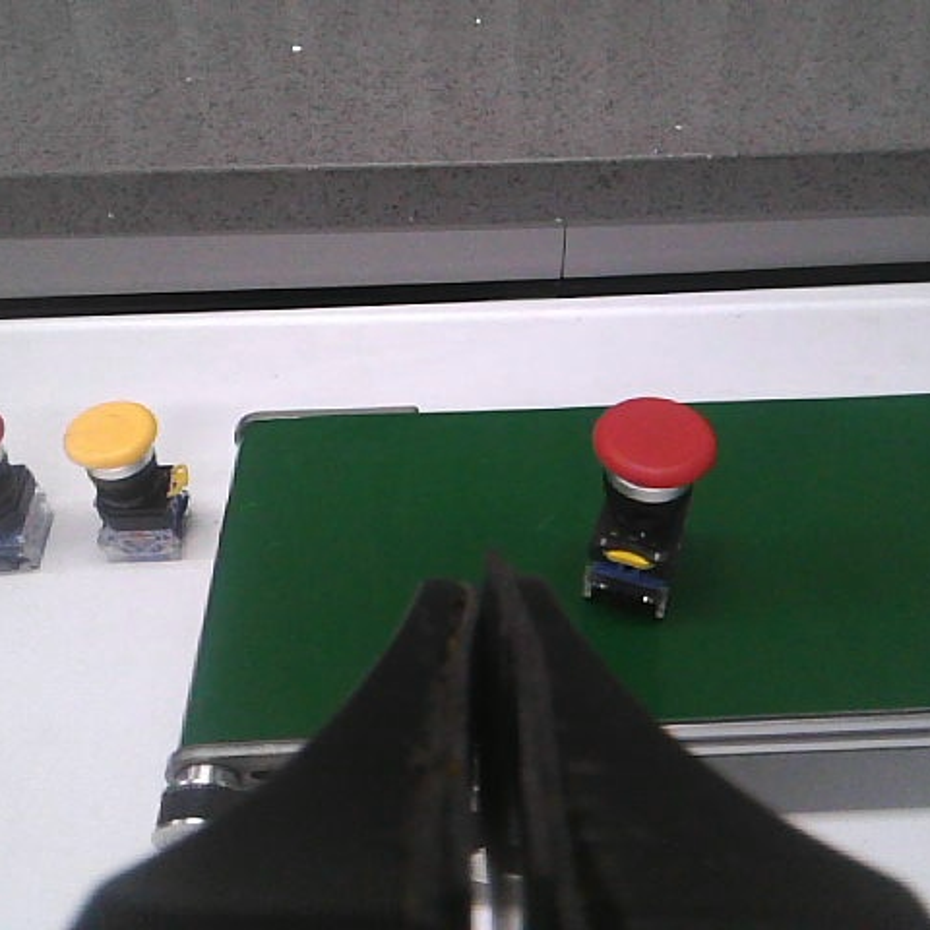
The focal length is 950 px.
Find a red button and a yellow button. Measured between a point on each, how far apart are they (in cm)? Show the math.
Red button: at (651, 440), depth ~ 30.8 cm
Yellow button: at (113, 434), depth ~ 40.2 cm
Difference in the image plane ~ 20.9 cm
Depth difference = 40.2 - 30.8 = 9.4 cm
Total distance = sqrt(difference in the image plane**2 + depth difference**2) = sqrt(20.9**2 + 9.4**2) = 22.9 cm
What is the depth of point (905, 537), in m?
0.366
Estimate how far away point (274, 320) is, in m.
0.574
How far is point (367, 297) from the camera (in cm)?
59.2
